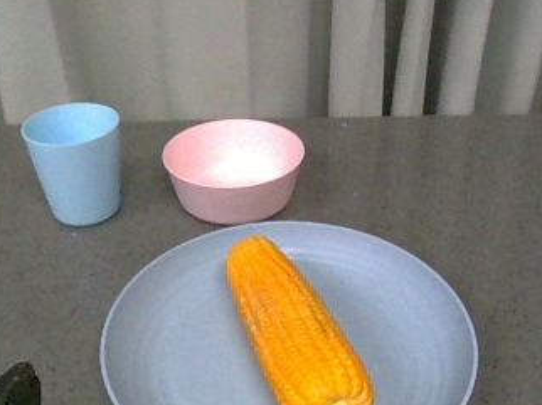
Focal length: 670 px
how far away is the surface at (61,207) from the grey plate seen at (175,373)
[mm]
Answer: ~205 mm
Range to the pale blue cup seen at (74,160), in mm?
Answer: ~507 mm
Need to know the nearer one: the surface at (61,207) or the grey plate seen at (175,373).
Answer: The grey plate seen at (175,373)
